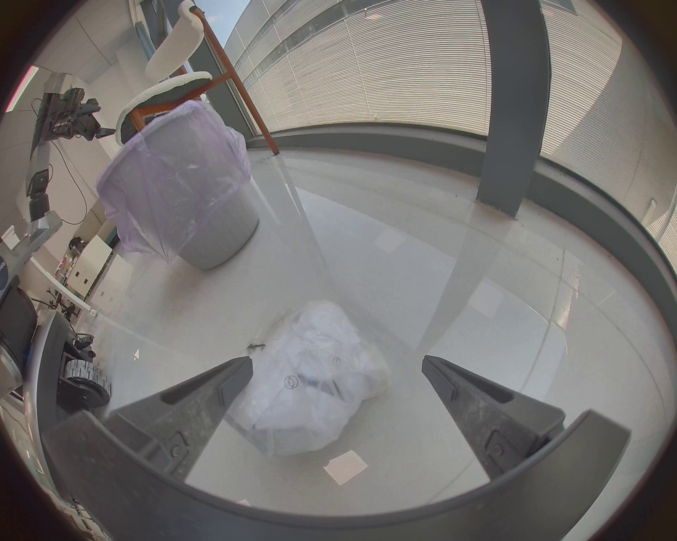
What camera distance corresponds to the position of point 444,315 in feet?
0.509

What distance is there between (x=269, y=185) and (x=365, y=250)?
0.396m

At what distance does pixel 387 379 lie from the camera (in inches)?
5.45

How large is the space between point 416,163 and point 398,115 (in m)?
0.168

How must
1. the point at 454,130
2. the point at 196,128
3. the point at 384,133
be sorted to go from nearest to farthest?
the point at 196,128 → the point at 454,130 → the point at 384,133

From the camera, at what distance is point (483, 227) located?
0.195 m

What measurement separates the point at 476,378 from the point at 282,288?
0.707ft

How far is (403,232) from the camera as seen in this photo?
0.227 m

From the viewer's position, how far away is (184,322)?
0.807 ft

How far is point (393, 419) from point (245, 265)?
28.5 centimetres

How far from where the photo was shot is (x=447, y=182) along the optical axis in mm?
265

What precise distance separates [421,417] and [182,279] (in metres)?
0.468

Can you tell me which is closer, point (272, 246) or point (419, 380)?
point (419, 380)

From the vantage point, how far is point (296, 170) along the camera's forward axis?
47.5 centimetres

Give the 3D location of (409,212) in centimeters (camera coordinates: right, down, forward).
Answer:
(10.4, -8.5, 24.6)

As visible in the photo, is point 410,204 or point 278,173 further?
point 278,173

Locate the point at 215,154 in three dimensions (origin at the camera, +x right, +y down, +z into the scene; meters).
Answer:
(-0.167, -0.159, 0.194)

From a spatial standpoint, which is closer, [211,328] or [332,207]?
[211,328]

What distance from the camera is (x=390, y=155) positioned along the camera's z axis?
370mm

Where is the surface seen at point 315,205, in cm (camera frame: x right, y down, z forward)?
(-4.1, -12.0, 32.4)

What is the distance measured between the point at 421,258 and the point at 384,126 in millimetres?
401

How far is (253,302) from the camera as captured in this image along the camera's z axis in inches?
9.05

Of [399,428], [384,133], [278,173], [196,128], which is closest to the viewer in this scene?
[399,428]
